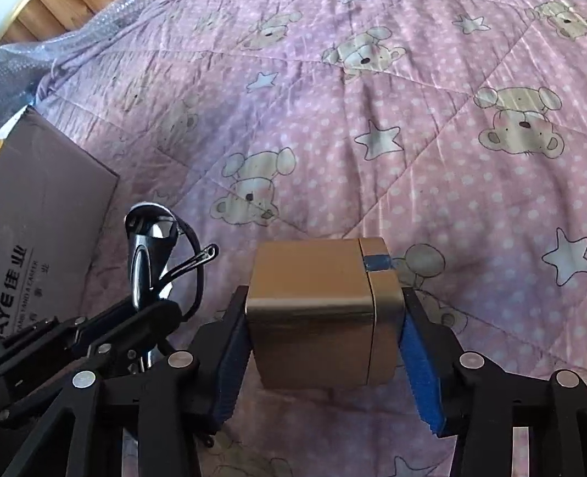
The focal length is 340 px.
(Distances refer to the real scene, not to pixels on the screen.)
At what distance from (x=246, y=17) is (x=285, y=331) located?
35.4 cm

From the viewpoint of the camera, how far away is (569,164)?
135mm

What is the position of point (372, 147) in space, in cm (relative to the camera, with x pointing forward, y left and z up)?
(19.1, -4.6, 5.3)

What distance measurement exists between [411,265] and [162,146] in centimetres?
23.5

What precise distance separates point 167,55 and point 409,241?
38.0 centimetres

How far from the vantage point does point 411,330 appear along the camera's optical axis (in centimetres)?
9.7

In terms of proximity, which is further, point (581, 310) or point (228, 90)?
point (228, 90)

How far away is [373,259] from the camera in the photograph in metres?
0.122

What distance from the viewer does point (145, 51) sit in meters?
0.410

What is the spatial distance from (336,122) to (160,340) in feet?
0.545

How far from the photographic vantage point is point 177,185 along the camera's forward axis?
25.1cm

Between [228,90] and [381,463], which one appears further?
[228,90]

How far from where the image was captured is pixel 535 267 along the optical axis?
130 mm

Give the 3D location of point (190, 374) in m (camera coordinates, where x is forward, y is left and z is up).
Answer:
(0.078, 0.026, -0.034)

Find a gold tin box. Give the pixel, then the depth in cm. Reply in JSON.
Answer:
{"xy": [322, 310], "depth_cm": 10.4}

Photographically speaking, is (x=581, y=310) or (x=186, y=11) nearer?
(x=581, y=310)

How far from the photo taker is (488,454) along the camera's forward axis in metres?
0.047

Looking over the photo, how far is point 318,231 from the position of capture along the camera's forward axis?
18.6 centimetres
